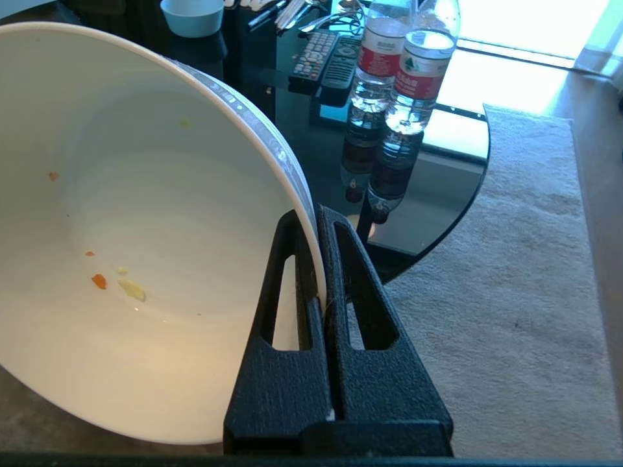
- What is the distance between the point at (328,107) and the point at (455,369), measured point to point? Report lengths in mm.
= 562
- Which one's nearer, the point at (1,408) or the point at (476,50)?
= point at (1,408)
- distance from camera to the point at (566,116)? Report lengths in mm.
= 1469
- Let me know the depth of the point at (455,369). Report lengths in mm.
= 842
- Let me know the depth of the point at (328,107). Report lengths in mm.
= 661
